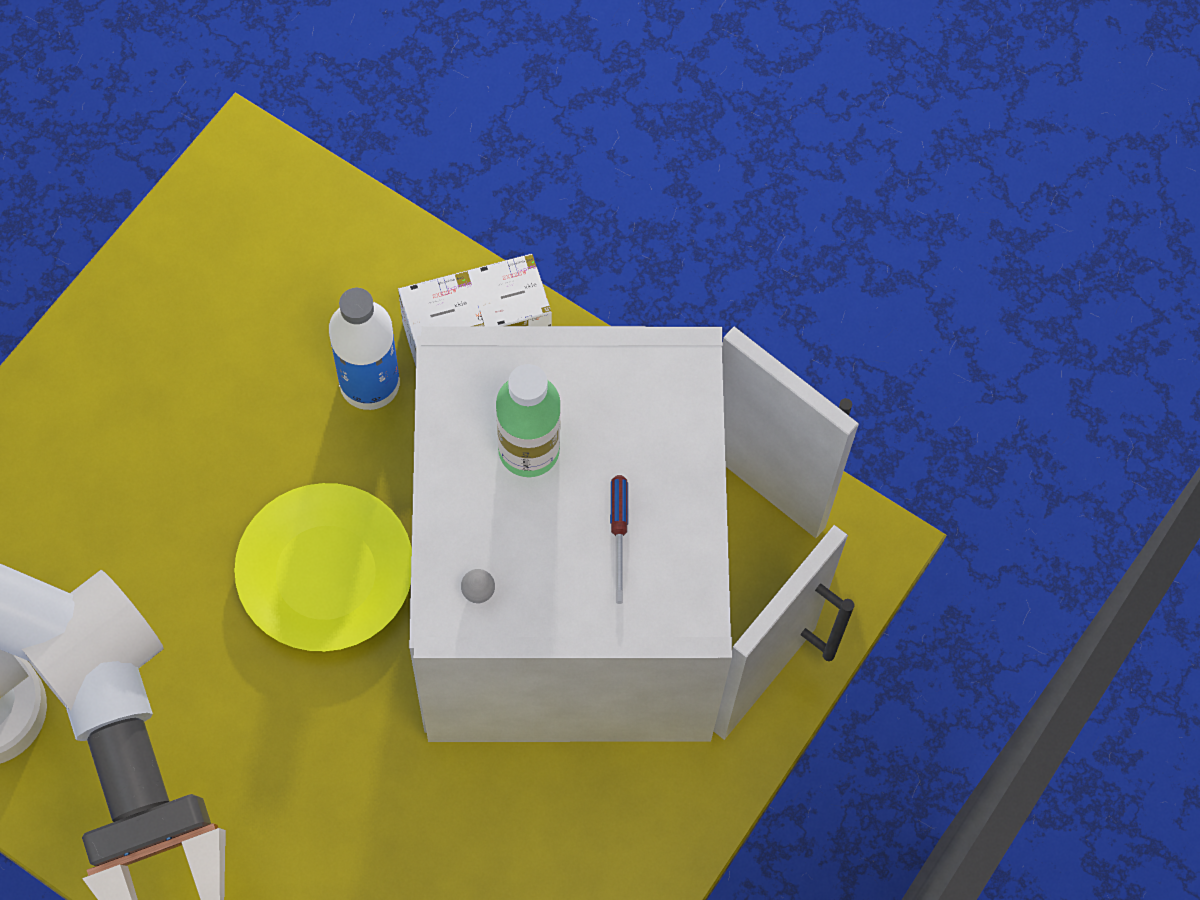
The real-world distance between the point at (382, 401) and the point at (412, 328) is approximately 8 cm.
As the crow flies, the plate located at (323, 567) to the bottle located at (528, 422) is 40 cm.
The point at (87, 693) is at a depth of 180 cm.
Relative to the camera, the plate located at (323, 567) sits at a depth of 214 cm.
Relative to the camera, the ball located at (477, 586) sits at a depth of 185 cm.
From the look of it, the point at (382, 401) is 220 cm from the camera.
The direct distance between the ball located at (477, 586) and the point at (732, 573) works out to 38 cm.
